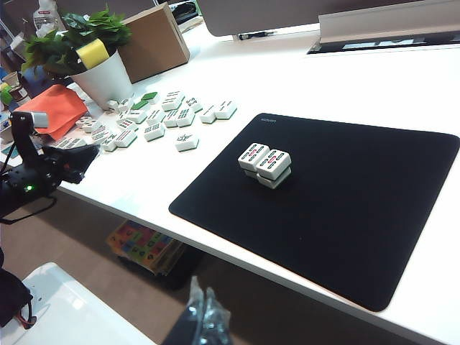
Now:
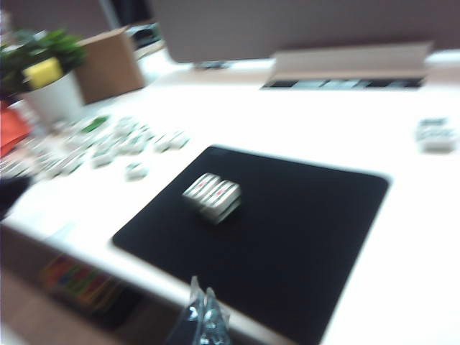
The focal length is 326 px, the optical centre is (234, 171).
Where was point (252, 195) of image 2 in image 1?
[306, 160]
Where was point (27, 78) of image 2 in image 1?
[78, 60]
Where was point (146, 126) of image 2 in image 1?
[194, 99]
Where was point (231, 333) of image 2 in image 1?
[292, 293]
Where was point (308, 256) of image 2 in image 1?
[370, 219]
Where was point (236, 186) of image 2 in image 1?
[288, 153]
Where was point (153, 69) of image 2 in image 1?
[196, 43]
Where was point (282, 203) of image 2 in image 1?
[339, 167]
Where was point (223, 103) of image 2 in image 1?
[269, 70]
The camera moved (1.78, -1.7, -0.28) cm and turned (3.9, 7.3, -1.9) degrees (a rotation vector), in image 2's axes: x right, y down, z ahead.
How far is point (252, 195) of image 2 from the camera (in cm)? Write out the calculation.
In image 1: (306, 160)
Lens distortion: small
Without the rotation = (306, 160) rotated by (-3.9, -7.3, 1.9) degrees = (263, 184)
Disparity in x = 263 - 252 = 11 px
Pixels from centre = 263 - 234 = 29 px
Depth = (focal length * move right - pixels from centre * move ahead) / disparity = (326 * 1.78 - 29 * (-0.28)) / 11 = (580.28 - (-8.12)) / 11 = 588.4 / 11 = 53.5 cm
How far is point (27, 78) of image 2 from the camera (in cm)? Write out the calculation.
In image 1: (78, 60)
Lens distortion: small
Without the rotation = (78, 60) rotated by (-3.9, -7.3, 1.9) degrees = (31, 71)
Disparity in y = 71 - 78 = -7 px, too small to triangulate
Estimated depth: about 85.0 cm
